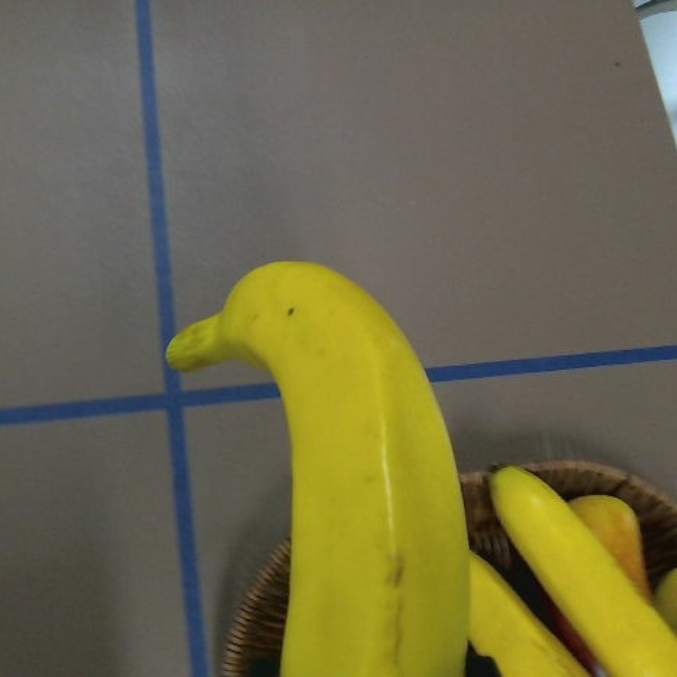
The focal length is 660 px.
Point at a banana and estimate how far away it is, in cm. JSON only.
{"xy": [583, 578], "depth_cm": 29.9}
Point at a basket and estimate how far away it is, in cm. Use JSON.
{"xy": [674, 541], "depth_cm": 36.5}
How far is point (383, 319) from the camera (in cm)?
12.8
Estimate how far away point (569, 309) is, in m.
0.466
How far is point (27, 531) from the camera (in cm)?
38.4
